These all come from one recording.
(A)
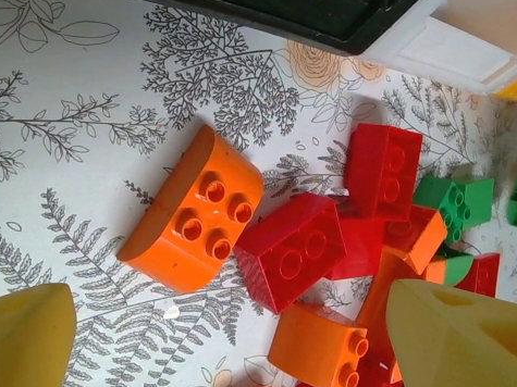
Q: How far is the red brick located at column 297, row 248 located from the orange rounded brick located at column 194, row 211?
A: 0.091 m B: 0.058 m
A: B
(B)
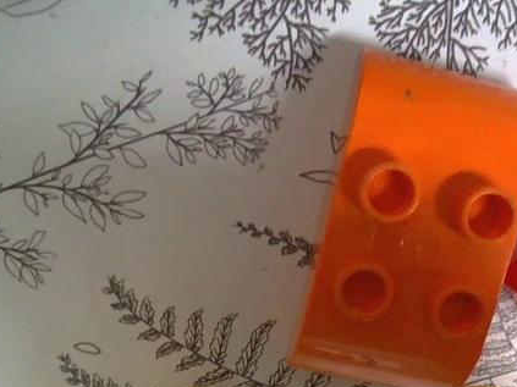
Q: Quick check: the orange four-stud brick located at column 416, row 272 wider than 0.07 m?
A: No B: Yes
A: A
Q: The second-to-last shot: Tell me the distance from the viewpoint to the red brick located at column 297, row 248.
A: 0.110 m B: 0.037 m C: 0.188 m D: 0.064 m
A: C
